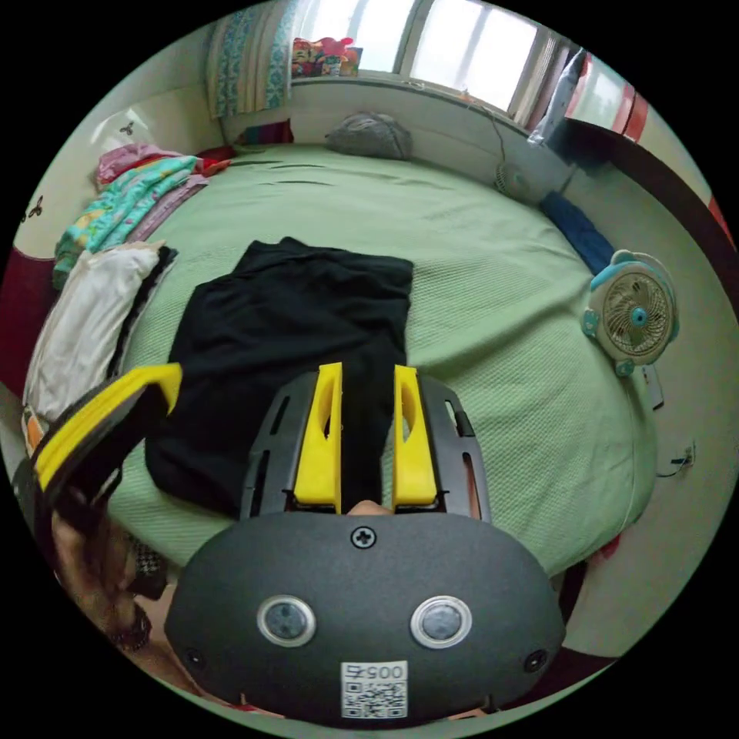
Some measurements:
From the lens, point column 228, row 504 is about 6.5 in away.
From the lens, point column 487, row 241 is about 16.9 in away.
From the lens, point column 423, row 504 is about 2.4 in away.
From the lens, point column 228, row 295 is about 9.5 in away.
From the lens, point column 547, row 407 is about 9.9 in away.
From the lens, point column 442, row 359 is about 9.6 in away.
